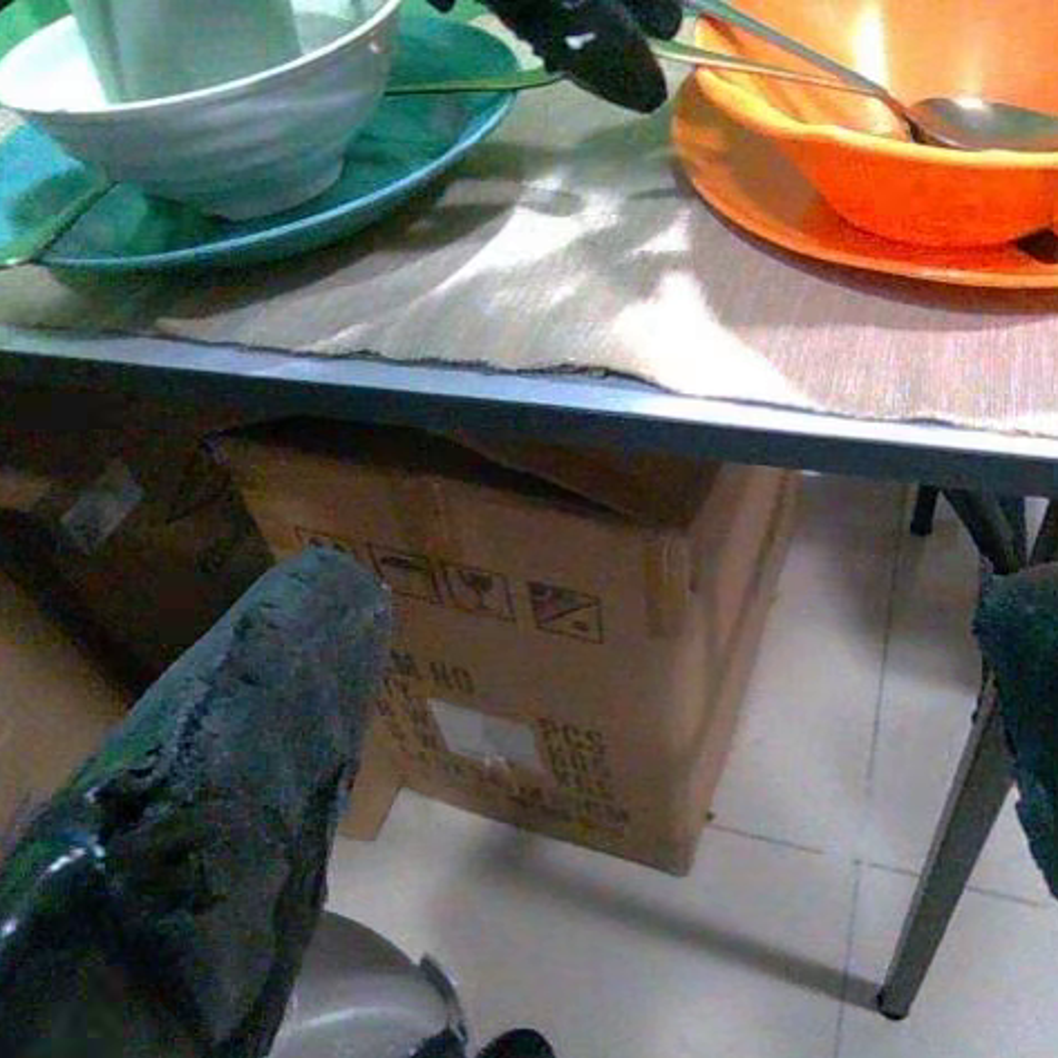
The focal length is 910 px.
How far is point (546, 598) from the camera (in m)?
0.597
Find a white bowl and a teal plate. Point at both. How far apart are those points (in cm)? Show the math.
White bowl: at (202, 112), depth: about 30.0 cm
Teal plate: at (43, 211), depth: about 36.9 cm
Difference in the image plane: about 9.7 cm
Depth difference = 36.9 - 30.0 = 6.9 cm
Total distance = sqrt(difference in the image plane^2 + depth difference^2) = sqrt(9.7^2 + 6.9^2) = 11.9 cm
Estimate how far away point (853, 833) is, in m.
0.855
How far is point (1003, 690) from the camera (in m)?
0.095
